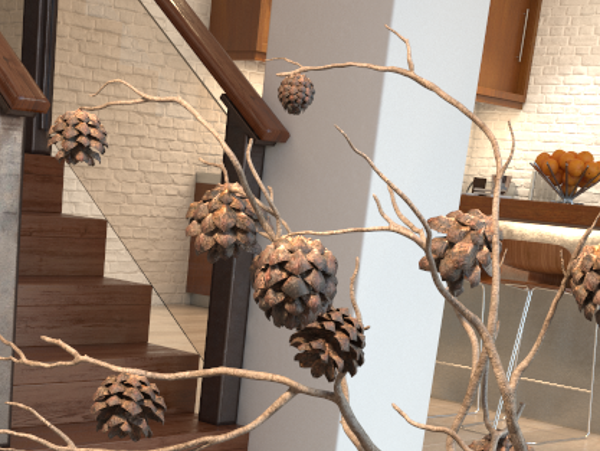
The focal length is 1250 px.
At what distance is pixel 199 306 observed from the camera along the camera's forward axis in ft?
13.3

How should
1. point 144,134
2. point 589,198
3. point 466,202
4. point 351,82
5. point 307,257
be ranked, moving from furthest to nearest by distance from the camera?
point 589,198
point 466,202
point 144,134
point 351,82
point 307,257

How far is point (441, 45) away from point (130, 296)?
121 centimetres

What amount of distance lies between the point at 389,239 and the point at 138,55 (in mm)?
1066

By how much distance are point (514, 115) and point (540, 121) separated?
255 millimetres

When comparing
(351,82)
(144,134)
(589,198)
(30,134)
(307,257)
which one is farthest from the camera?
(589,198)

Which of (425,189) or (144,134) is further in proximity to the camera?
(144,134)

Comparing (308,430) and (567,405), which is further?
(567,405)

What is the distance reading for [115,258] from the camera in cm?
871

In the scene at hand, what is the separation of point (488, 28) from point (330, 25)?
738 cm

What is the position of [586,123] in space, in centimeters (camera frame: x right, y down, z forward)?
(229, -75, 1106)

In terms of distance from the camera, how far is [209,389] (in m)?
3.94

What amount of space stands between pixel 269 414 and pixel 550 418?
16.7 ft

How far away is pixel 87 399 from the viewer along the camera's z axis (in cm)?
375

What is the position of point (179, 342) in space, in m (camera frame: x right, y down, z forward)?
(-0.67, 0.63, 7.15)

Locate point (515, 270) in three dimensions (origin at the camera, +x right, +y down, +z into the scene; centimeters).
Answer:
(94, 21, 580)

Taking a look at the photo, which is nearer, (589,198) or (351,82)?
(351,82)

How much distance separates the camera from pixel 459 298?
5.98 m

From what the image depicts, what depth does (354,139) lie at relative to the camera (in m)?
3.75

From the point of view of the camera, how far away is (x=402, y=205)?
383cm

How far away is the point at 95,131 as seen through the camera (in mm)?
789

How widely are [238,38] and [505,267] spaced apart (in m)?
3.71

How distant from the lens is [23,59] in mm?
4590
